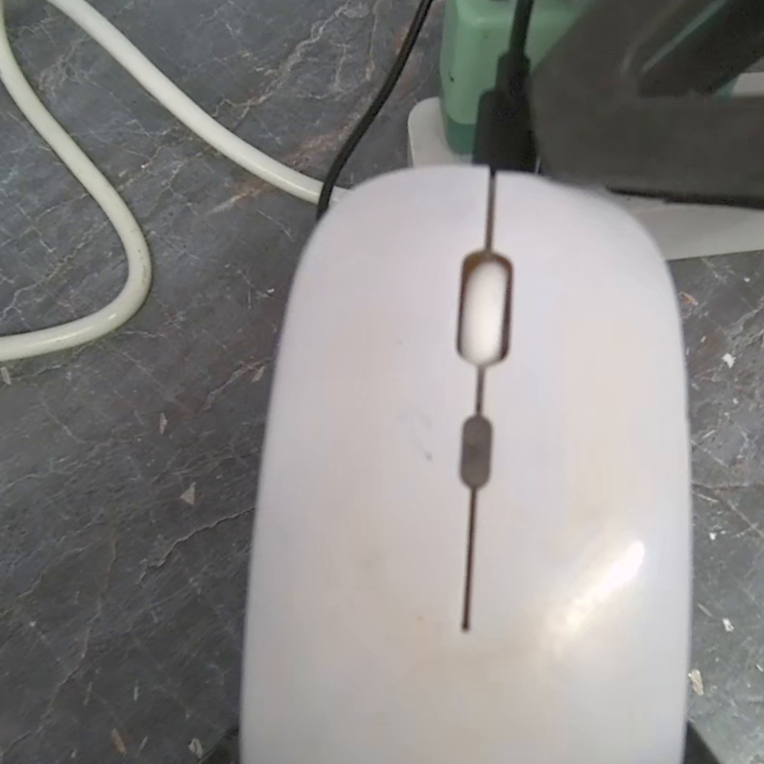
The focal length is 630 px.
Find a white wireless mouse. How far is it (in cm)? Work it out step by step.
Position in the image: (467, 618)
Edge pixels: (251, 576), (689, 591)
Apparent span = sqrt((689 - 251)^2 + (591 - 576)^2) = 438 px
True span ≈ 5.7 cm
Depth = focal length * true span / apparent span = 630 * 5.7 / 438 = 8.2 cm
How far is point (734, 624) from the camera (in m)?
0.193
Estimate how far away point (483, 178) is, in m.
0.093
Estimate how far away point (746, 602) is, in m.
0.196
